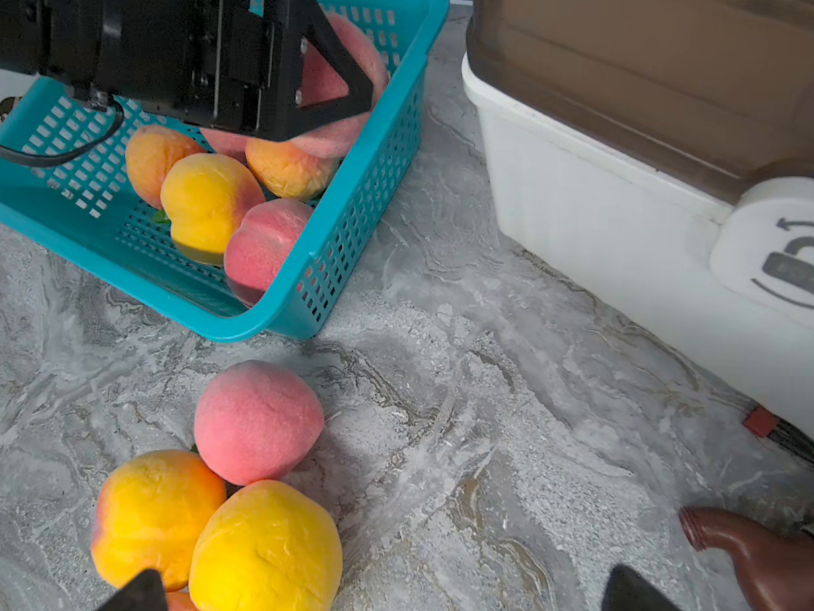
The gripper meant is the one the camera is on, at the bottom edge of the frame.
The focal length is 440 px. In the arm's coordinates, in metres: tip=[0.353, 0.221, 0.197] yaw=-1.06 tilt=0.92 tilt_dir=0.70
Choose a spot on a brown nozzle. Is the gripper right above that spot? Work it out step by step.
Brown nozzle: pixel (791, 578)
Where the gripper would land: (469, 572)
Gap right in the image ≈ 0.148 m
Gap up in the image ≈ 0.000 m
Image right, in the arm's axes = (cos(yaw), sin(yaw)) = (cos(-1.06), sin(-1.06)) = (0.489, -0.872)
Image up, in the arm's axes = (-sin(yaw), cos(yaw)) = (0.872, 0.489)
Move = gap right · image right + gap up · image up = 0.148 · (0.489, -0.872) + 0.000 · (0.872, 0.489) = (0.072, -0.129) m
Target = tip + move = (0.353, 0.221) + (0.072, -0.129) = (0.425, 0.092) m
Distance to move = √(0.072² + (-0.129)²) = 0.148 m
Lined up (within 0.02 m)? 0.148 ≥ 0.02, so no
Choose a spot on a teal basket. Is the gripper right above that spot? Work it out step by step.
Teal basket: pixel (215, 324)
Where the gripper would land: (469, 572)
Gap right in the image ≈ -0.119 m
Gap up in the image ≈ 0.115 m
Image right, in the arm's axes = (cos(yaw), sin(yaw)) = (cos(-1.06), sin(-1.06)) = (0.489, -0.872)
Image up, in the arm's axes = (-sin(yaw), cos(yaw)) = (0.872, 0.489)
Move = gap right · image right + gap up · image up = -0.119 · (0.489, -0.872) + 0.115 · (0.872, 0.489) = (0.042, 0.160) m
Target = tip + move = (0.353, 0.221) + (0.042, 0.160) = (0.395, 0.381) m
Distance to move = √(0.042² + 0.160²) = 0.165 m
Lined up (within 0.02 m)? 0.165 ≥ 0.02, so no
